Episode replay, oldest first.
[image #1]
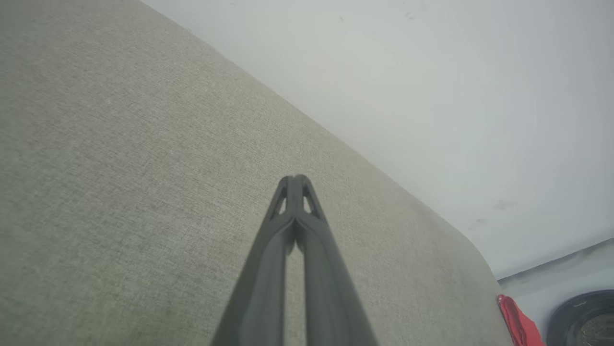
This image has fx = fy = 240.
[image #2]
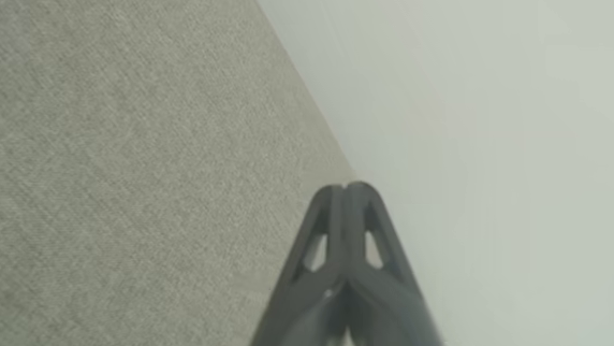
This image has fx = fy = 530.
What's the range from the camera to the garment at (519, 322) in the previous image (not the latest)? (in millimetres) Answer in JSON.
{"result_mm": 439}
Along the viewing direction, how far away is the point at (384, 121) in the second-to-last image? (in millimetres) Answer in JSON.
{"result_mm": 651}
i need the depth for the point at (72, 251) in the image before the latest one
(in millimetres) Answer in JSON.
{"result_mm": 132}
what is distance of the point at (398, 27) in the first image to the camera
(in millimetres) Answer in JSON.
{"result_mm": 513}
